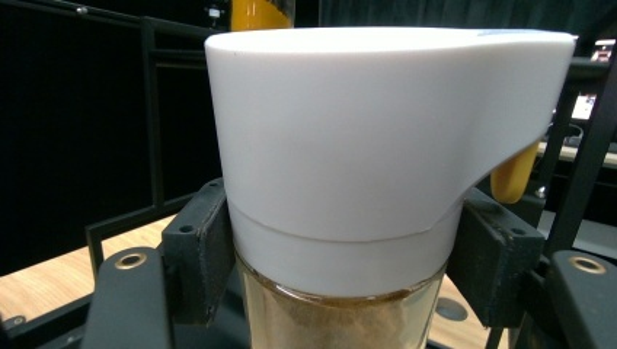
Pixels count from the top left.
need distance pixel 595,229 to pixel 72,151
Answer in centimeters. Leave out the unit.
191

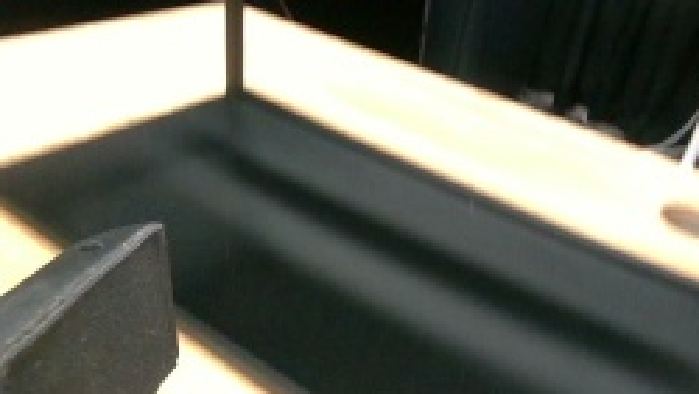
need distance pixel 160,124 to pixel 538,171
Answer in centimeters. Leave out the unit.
20

